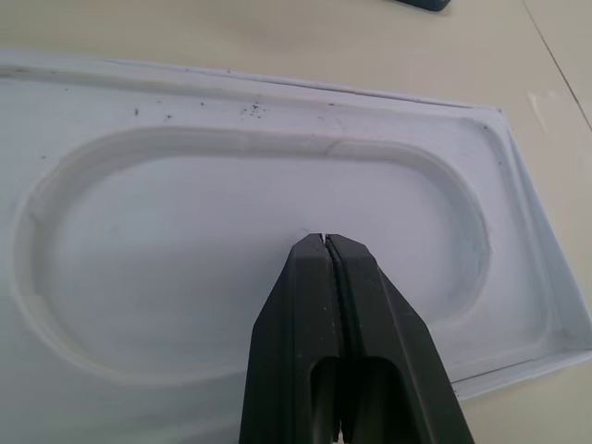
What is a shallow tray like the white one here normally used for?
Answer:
Holding or carrying things
Say the depth of pixel [91, 92].
Answer:
Around 94 millimeters
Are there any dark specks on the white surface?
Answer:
Yes, a few
Please determine how far apart pixel [64, 222] and the spot at [186, 230] are.
Answer:
Around 28 millimeters
what is distance of pixel [79, 86] to the camera
Answer:
Around 94 millimeters
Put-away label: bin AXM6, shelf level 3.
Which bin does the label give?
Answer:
AXM6
Depth to the spot at [186, 230], please.
Answer:
Around 94 millimeters
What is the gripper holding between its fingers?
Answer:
Nothing
